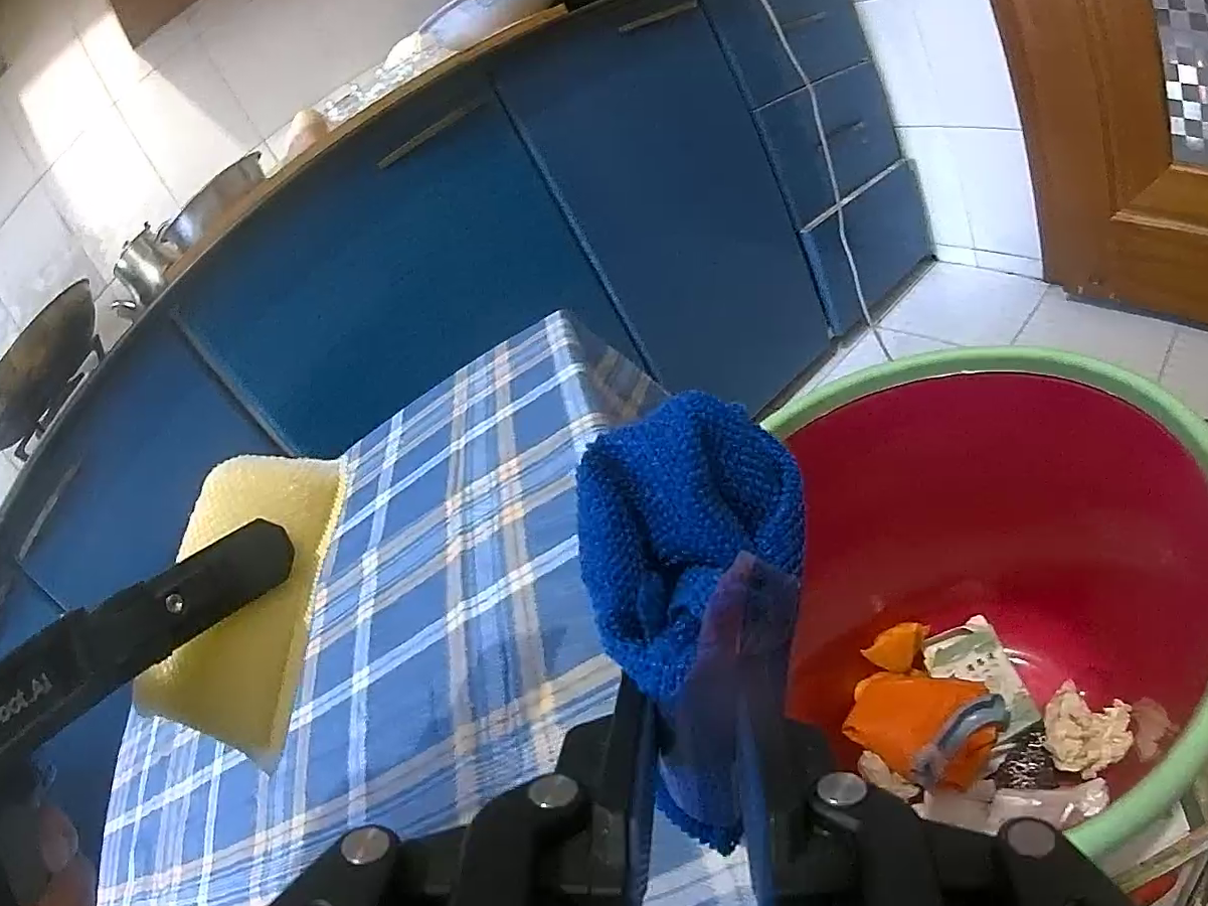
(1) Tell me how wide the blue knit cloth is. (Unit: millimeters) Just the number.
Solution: 37
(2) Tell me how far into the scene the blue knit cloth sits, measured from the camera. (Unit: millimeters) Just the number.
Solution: 118
